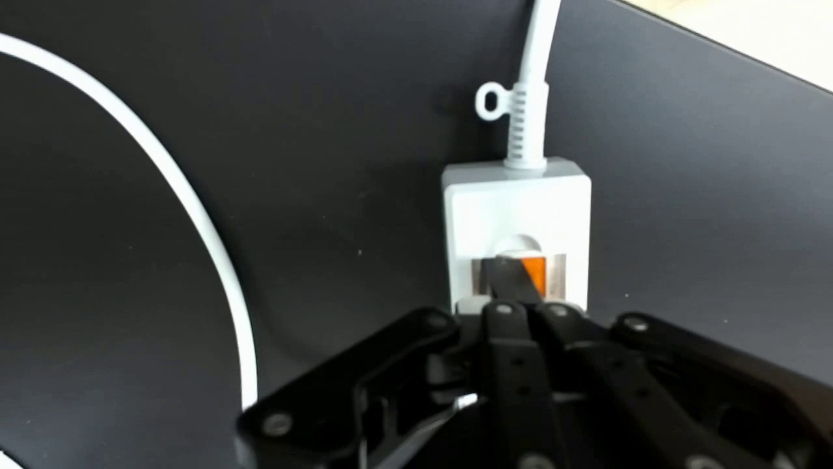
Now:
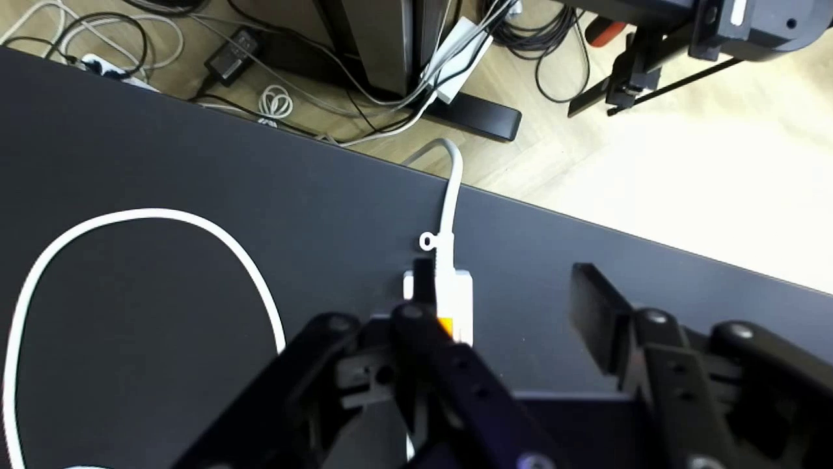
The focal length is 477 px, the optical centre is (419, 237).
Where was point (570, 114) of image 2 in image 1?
out of view
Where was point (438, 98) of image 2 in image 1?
out of view
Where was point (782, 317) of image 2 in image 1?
out of view
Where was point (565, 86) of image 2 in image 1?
out of view
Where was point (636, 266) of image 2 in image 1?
out of view
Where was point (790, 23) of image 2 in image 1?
out of view
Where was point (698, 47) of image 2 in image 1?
out of view
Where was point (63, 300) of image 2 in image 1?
out of view
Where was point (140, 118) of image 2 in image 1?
out of view
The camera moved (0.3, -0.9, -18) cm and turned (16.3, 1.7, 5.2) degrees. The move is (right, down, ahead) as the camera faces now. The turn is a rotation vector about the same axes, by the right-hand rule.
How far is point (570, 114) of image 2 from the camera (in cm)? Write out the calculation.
In image 1: out of view, so can't triangulate
Depth by eye: about 53.0 cm
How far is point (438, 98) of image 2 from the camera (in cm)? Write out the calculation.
In image 1: out of view, so can't triangulate
Depth by eye: about 117.2 cm
